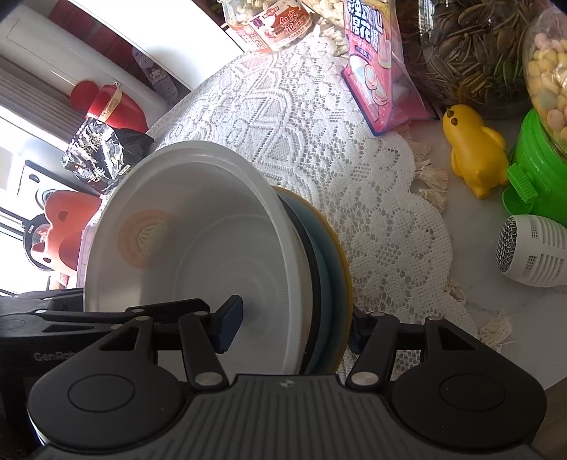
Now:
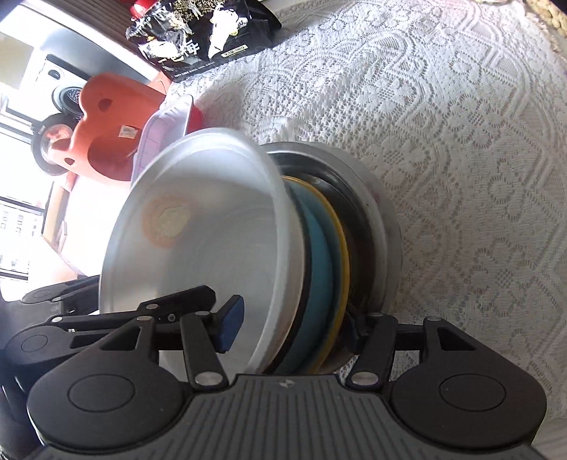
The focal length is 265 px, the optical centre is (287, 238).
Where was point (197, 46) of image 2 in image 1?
[103, 170]
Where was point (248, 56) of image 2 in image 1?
hidden
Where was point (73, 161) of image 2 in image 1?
[50, 260]
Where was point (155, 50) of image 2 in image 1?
[82, 174]
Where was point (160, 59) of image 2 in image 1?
[88, 180]
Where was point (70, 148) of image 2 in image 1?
[45, 250]
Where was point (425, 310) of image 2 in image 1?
hidden
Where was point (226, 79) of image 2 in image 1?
hidden
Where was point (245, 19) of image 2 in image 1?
[121, 147]
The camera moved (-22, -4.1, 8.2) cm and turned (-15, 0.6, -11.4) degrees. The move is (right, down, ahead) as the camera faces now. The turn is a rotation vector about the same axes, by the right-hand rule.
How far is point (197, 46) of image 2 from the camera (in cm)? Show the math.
In image 1: (103, 170)
Lens distortion: too large to triangulate
Depth ~ 31.6 cm
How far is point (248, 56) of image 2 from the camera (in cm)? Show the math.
In image 1: hidden, so can't triangulate
Depth ~ 34.2 cm
